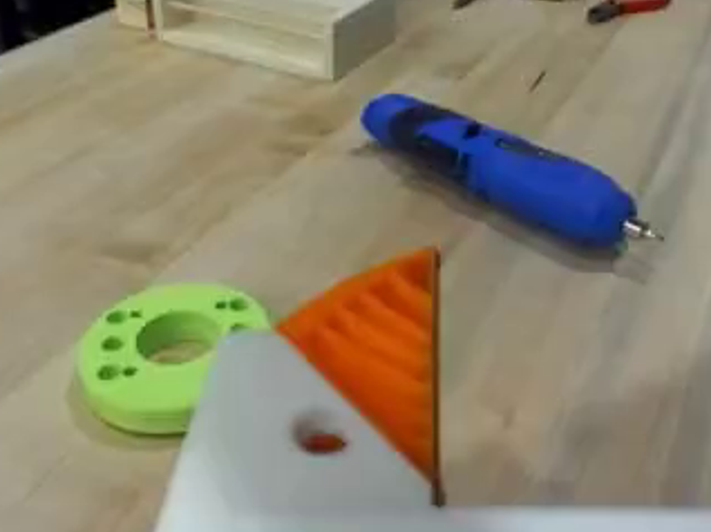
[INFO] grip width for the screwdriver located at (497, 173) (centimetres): 4.7
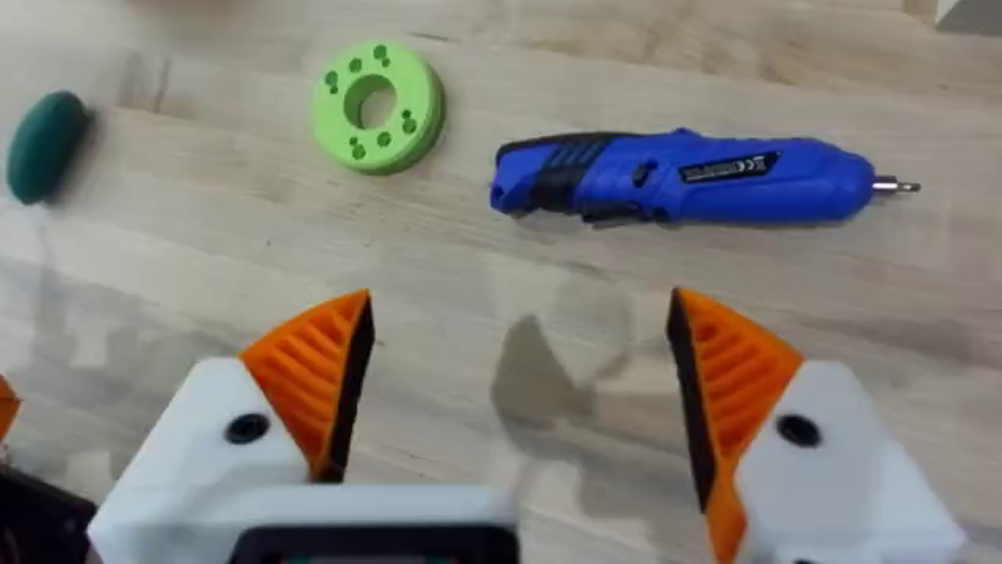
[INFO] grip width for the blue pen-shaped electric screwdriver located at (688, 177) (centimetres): 4.6
